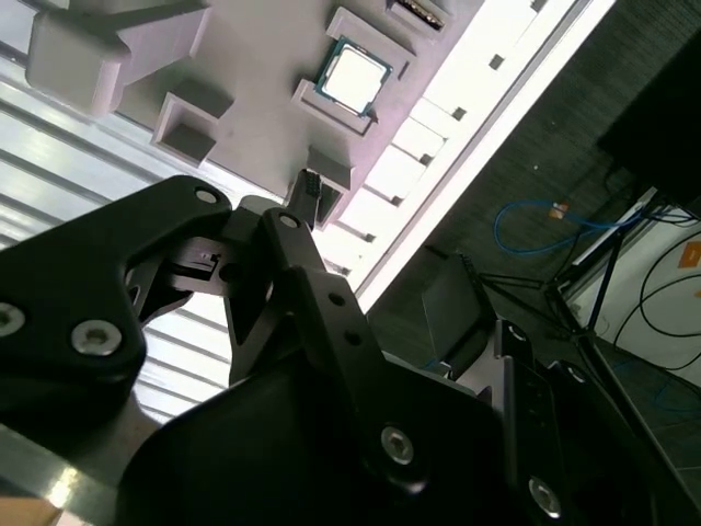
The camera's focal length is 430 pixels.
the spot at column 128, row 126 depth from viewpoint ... 31.3 centimetres.
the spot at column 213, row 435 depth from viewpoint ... 6.0 centimetres.
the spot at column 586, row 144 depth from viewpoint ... 118.0 centimetres.
